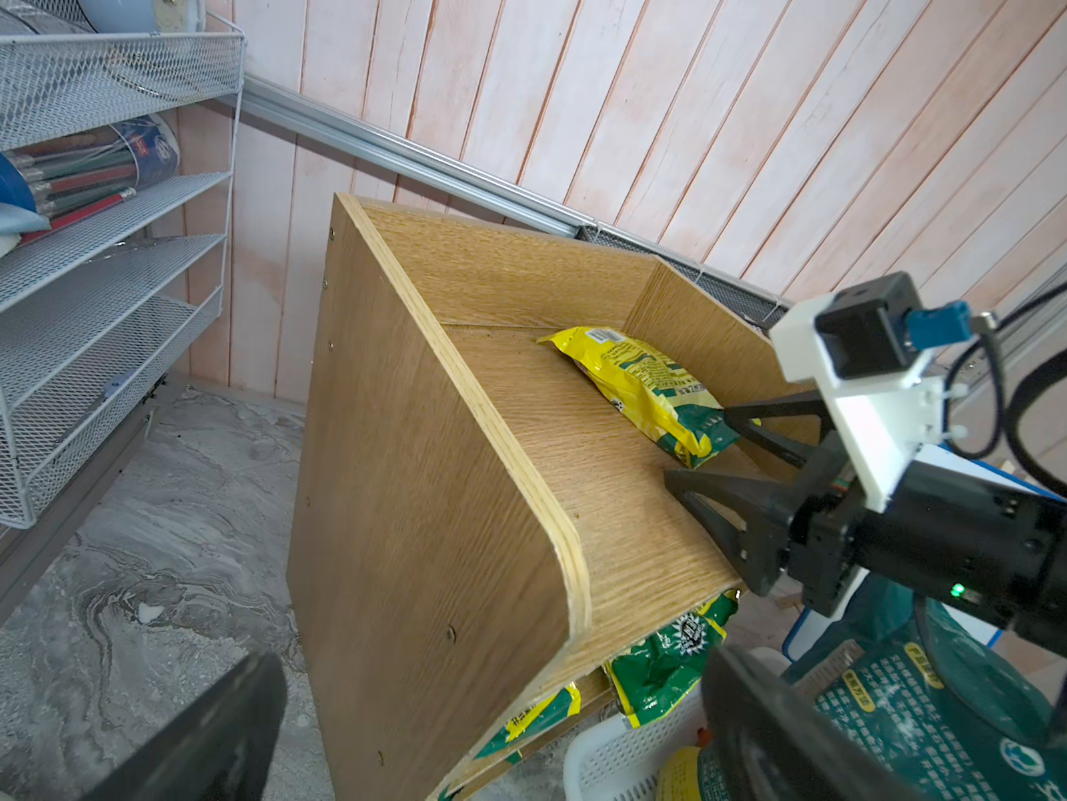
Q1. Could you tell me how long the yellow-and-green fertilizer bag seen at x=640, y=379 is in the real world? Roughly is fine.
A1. 13 cm.

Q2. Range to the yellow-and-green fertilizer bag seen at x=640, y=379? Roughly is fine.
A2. 30 cm.

